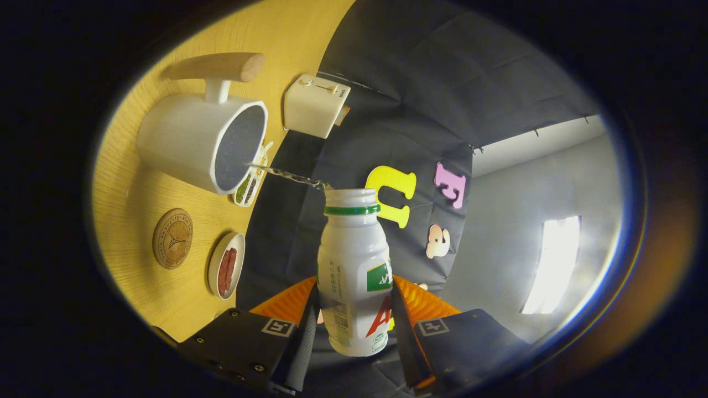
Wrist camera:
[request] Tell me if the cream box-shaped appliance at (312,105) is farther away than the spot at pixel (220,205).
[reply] yes
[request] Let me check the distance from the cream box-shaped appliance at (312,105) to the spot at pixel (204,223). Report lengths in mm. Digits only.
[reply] 368
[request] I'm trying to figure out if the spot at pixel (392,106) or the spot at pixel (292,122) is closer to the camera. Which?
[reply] spot at pixel (292,122)
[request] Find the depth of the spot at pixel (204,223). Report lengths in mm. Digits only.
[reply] 216
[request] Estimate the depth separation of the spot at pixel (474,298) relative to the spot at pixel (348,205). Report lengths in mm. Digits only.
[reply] 1117
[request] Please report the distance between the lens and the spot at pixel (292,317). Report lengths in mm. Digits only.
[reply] 77
